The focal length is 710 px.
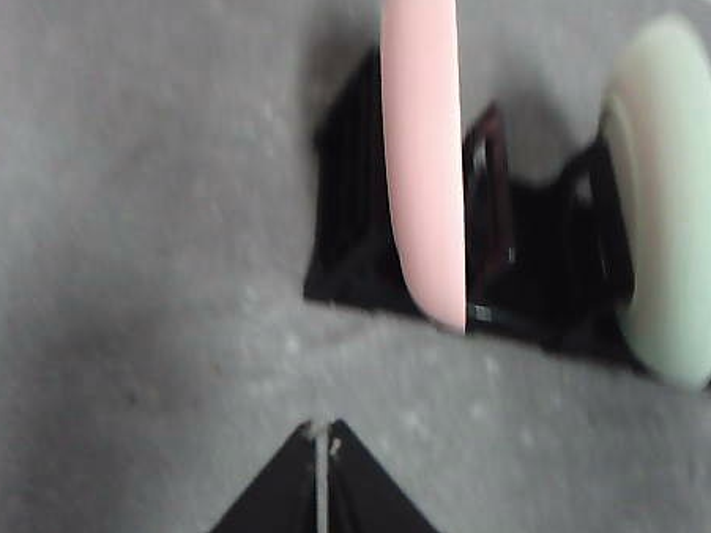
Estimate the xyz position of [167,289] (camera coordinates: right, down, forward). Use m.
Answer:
(-0.093, 0.011, 0.350)

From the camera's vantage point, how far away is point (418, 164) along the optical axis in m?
0.286

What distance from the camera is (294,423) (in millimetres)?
349

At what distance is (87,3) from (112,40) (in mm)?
27

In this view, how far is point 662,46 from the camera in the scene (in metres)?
0.362

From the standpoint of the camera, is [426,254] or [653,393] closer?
[426,254]

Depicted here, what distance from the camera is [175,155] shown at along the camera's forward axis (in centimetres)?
38.7

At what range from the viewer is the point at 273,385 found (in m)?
0.352

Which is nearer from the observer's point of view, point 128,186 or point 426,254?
point 426,254

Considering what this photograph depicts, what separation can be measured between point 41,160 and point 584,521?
0.343 meters

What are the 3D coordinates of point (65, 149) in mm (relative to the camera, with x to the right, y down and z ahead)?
(-147, -60, 359)

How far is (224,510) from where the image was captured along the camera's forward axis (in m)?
0.315

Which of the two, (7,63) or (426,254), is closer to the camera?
(426,254)

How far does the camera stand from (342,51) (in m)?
0.482

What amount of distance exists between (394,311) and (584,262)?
0.132 meters

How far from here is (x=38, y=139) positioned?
0.355 m

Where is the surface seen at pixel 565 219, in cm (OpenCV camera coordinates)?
(13.4, -3.0, 46.5)

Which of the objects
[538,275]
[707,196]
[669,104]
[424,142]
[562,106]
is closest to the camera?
[424,142]

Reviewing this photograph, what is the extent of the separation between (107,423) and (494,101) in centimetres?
35.7

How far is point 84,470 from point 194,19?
276 millimetres

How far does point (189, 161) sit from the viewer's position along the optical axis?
1.276 ft

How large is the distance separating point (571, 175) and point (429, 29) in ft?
0.703

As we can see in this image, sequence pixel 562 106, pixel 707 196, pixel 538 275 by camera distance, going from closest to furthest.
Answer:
pixel 707 196
pixel 538 275
pixel 562 106
